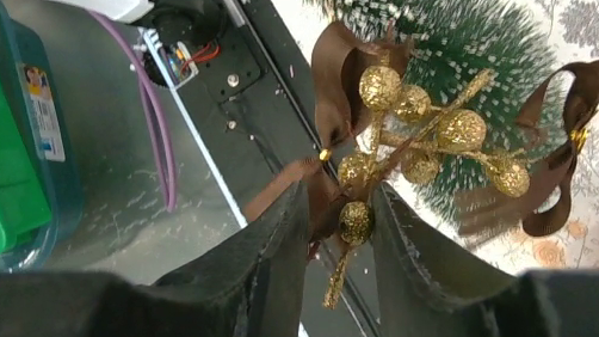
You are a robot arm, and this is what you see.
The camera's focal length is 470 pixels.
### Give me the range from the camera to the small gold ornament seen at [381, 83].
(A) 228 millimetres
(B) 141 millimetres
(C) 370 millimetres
(B)

